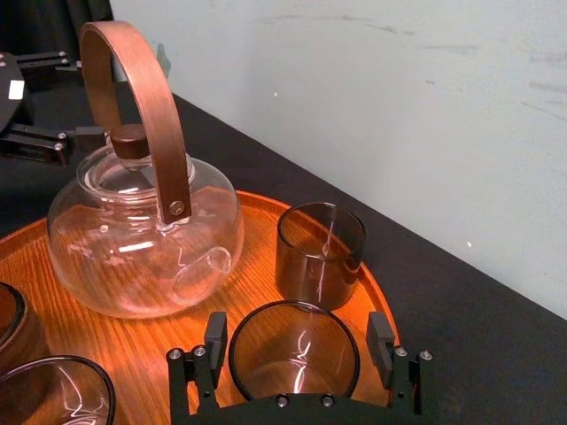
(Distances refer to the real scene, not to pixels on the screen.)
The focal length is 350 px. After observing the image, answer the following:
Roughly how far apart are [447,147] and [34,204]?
43.3 cm

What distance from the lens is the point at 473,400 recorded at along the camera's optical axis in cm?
22.6

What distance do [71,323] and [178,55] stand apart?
0.556 metres

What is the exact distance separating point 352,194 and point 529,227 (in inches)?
7.58

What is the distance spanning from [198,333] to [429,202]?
255 millimetres

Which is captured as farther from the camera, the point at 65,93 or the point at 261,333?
the point at 65,93

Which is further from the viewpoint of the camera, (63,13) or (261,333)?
(63,13)

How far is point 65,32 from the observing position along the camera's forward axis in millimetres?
801

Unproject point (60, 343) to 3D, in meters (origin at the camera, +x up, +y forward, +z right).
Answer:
(-0.087, 0.239, -0.155)

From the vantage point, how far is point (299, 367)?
0.711ft

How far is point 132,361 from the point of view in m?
0.231

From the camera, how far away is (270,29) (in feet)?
1.459

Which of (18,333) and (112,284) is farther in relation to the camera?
(112,284)

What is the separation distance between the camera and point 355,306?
0.278 metres

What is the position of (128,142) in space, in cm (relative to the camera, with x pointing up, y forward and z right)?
(4.9, 22.7, -10.2)

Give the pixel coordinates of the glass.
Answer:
(296, 350)

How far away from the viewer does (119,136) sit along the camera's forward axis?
0.751ft

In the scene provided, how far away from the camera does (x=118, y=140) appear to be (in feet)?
0.746
